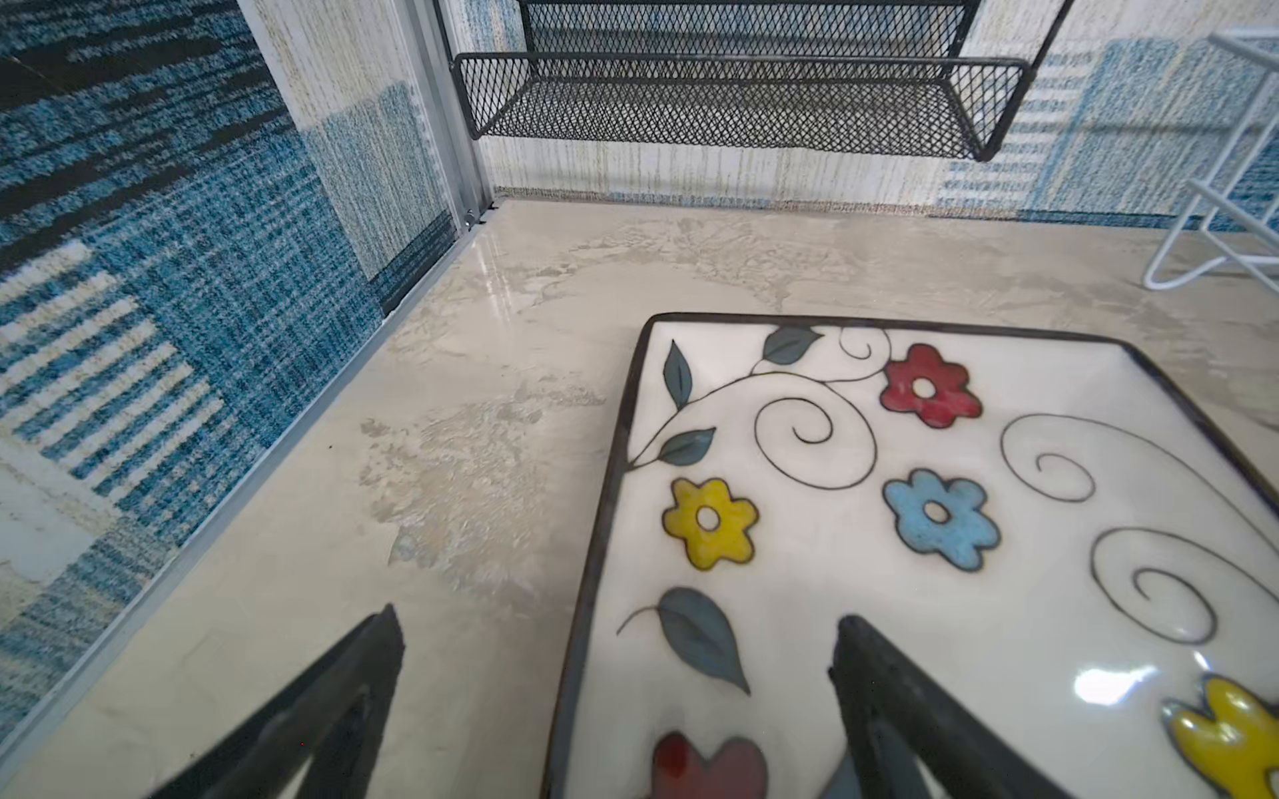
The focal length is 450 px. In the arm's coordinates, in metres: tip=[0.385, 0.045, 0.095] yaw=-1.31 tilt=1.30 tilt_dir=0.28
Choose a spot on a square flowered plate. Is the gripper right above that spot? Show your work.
Square flowered plate: at (979, 487)
Spot straight below the gripper: (619, 706)
Gap right in the image ≈ 0.132 m
Gap up in the image ≈ 0.060 m
Image right, in the arm's axes = (cos(yaw), sin(yaw)) = (cos(-1.31), sin(-1.31)) = (0.258, -0.966)
Image up, in the arm's axes = (-sin(yaw), cos(yaw)) = (0.966, 0.258)
Move = gap right × image right + gap up × image up = 0.132 × (0.258, -0.966) + 0.060 × (0.966, 0.258) = (0.092, -0.112) m
New position = tip + move = (0.385, 0.045) + (0.092, -0.112) = (0.477, -0.067) m
Distance to move = √(0.092² + (-0.112)²) = 0.145 m
Lined up (within 0.02 m)? 0.145 ≥ 0.02, so no
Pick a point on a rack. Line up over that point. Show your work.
Rack: at (833, 76)
Spot straight below the gripper: (619, 706)
Gap right in the image ≈ 0.169 m
Gap up in the image ≈ 0.351 m
Image right, in the arm's axes = (cos(yaw), sin(yaw)) = (cos(-1.31), sin(-1.31)) = (0.258, -0.966)
Image up, in the arm's axes = (-sin(yaw), cos(yaw)) = (0.966, 0.258)
Move = gap right × image right + gap up × image up = 0.169 × (0.258, -0.966) + 0.351 × (0.966, 0.258) = (0.383, -0.073) m
New position = tip + move = (0.385, 0.045) + (0.383, -0.073) = (0.768, -0.028) m
Distance to move = √(0.383² + (-0.073)²) = 0.390 m
Lined up already (within 0.02 m)? 0.390 ≥ 0.02, so no
